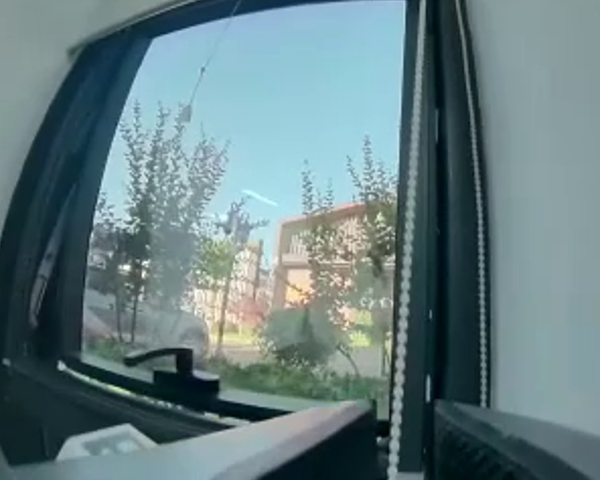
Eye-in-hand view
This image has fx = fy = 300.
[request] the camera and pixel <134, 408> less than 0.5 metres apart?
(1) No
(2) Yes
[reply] (2) Yes
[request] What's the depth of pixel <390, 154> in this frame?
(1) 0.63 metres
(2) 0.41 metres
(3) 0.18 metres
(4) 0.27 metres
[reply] (2) 0.41 metres
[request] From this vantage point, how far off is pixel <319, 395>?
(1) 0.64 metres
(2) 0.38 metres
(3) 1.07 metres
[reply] (2) 0.38 metres
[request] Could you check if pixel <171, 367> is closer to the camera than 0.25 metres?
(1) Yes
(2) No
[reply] (2) No
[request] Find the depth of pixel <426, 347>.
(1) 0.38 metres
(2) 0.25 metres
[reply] (2) 0.25 metres
